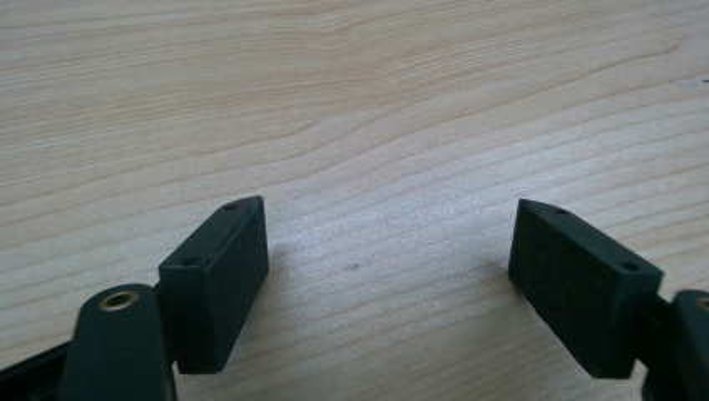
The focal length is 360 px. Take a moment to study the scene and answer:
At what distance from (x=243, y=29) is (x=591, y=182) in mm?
153

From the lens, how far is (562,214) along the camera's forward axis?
83 mm

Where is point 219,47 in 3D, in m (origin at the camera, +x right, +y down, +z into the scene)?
(-0.058, -0.066, 0.155)

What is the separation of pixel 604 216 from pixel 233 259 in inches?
4.63

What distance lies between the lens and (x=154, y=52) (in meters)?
0.153

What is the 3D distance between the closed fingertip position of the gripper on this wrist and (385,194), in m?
0.015

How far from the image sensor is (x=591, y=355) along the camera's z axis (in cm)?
7.0

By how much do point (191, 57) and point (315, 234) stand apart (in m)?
0.097

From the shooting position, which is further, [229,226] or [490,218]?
[490,218]

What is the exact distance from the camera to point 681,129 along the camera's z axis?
136 mm

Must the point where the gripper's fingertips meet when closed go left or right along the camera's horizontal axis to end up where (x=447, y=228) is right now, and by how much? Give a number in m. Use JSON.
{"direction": "right", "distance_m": 0.021}

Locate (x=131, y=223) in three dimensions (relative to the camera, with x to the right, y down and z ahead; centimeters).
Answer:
(-7.4, 0.7, 12.0)

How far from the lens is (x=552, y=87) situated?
0.477ft

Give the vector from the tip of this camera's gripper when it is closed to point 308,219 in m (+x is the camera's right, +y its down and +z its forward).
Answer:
(-0.025, -0.001, 0.007)

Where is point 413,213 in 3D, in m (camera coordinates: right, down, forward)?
(0.020, 0.004, 0.122)

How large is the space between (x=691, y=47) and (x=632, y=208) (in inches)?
3.65

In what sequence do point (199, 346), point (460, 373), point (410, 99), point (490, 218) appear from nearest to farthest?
point (199, 346) → point (460, 373) → point (490, 218) → point (410, 99)

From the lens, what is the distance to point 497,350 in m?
0.103

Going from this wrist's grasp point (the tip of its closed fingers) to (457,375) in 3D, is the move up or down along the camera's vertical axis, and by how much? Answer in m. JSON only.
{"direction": "down", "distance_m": 0.041}

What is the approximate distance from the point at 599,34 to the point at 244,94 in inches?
6.15

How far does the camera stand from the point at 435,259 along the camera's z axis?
0.377ft

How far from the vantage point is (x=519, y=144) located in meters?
0.133

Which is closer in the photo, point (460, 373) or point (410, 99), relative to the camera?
point (460, 373)

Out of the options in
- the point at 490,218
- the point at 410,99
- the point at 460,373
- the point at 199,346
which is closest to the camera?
the point at 199,346

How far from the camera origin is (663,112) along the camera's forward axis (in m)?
0.139

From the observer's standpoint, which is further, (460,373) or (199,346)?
(460,373)

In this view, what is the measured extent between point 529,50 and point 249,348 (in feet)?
0.518
